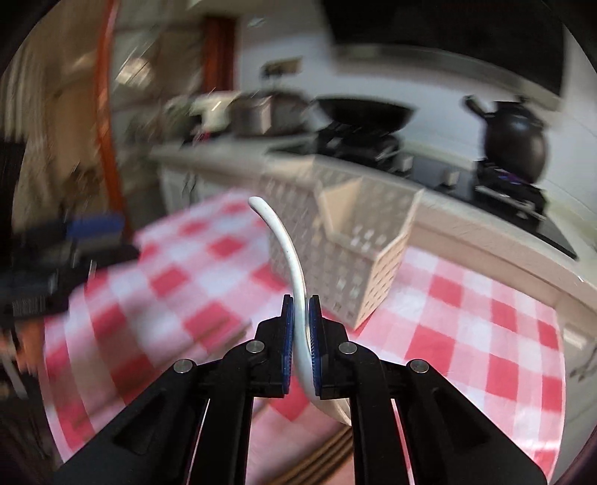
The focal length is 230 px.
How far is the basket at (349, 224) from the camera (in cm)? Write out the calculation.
Real span ≈ 15.0 cm
Opposite edges: (310, 294), (345, 170)
Span in the image = sqrt((345 - 310)^2 + (294 - 170)^2) = 129 px
Depth = focal length * real span / span in the image = 230 * 15.0 / 129 = 26.7 cm
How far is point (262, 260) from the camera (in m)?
0.345
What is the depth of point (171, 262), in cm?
33.4
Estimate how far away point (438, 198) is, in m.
0.342
